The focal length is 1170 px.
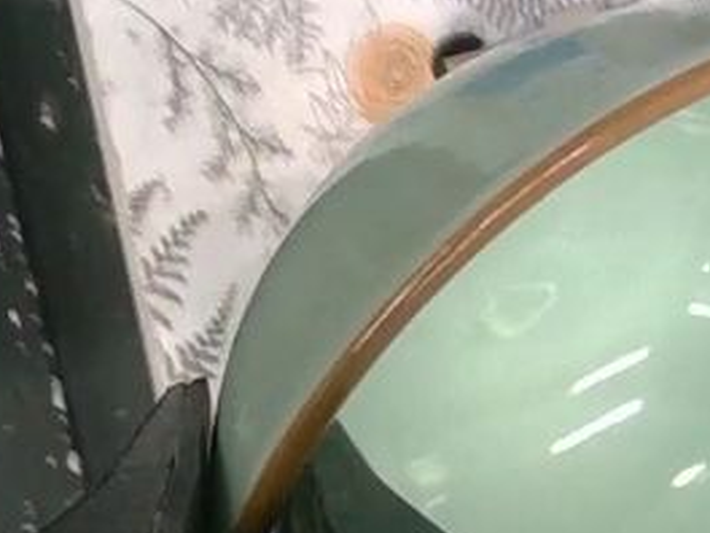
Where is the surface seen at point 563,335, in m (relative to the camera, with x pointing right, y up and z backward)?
(0.030, -0.010, -0.172)

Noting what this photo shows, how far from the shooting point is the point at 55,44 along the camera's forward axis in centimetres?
40.0

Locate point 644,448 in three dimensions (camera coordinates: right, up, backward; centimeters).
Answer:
(4.3, -2.7, -18.0)

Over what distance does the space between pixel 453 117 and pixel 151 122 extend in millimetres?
302

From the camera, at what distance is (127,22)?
40.1 cm

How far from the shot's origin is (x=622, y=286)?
0.557 ft

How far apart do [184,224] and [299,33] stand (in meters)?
0.08

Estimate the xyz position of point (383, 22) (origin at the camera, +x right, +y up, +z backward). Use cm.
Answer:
(1.0, 9.2, -44.1)

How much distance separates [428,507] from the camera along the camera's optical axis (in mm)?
170

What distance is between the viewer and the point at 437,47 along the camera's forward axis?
451 millimetres

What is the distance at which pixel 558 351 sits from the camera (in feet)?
0.57

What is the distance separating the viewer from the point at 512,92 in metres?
0.11

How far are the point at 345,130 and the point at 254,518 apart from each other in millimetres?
340

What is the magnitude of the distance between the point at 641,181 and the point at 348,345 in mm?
72

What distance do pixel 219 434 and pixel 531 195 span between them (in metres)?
0.04

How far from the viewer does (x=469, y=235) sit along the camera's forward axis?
9.8 centimetres

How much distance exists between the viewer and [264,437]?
0.350ft

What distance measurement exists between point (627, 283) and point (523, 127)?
0.231ft
